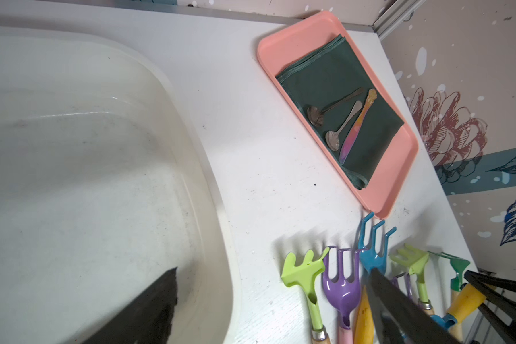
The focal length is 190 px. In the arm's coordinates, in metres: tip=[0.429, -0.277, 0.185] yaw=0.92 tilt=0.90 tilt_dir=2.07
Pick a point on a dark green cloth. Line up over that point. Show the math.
Dark green cloth: pixel (326, 75)
Going straight down, the gripper lands at: (228, 260)
Error right in the picture ≈ 0.196 m
Error up in the picture ≈ 0.309 m
Picture right, in the arm's axes = (cos(yaw), sin(yaw)) = (cos(0.92), sin(0.92)) = (0.606, 0.796)
Picture up, in the arm's axes = (-sin(yaw), cos(yaw)) = (-0.796, 0.606)
Move = error right × picture right + error up × picture up = 0.196 × (0.606, 0.796) + 0.309 × (-0.796, 0.606) = (-0.127, 0.343) m
Target = tip + move = (0.429, -0.277) + (-0.127, 0.343) = (0.302, 0.066) m
Length of the move = √((-0.127)² + 0.343²) = 0.366 m
Already lined up (within 0.02 m)? 0.366 ≥ 0.02, so no
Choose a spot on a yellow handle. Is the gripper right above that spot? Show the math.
Yellow handle: pixel (469, 299)
Going straight down, the gripper lands at: (228, 260)
Error right in the picture ≈ 0.372 m
Error up in the picture ≈ -0.069 m
Picture right, in the arm's axes = (cos(yaw), sin(yaw)) = (cos(0.92), sin(0.92)) = (0.606, 0.796)
Picture up, in the arm's axes = (-sin(yaw), cos(yaw)) = (-0.796, 0.606)
Move = error right × picture right + error up × picture up = 0.372 × (0.606, 0.796) + (-0.069) × (-0.796, 0.606) = (0.280, 0.254) m
Target = tip + move = (0.429, -0.277) + (0.280, 0.254) = (0.709, -0.023) m
Length of the move = √(0.280² + 0.254²) = 0.378 m
Lined up (within 0.02 m)? 0.378 ≥ 0.02, so no
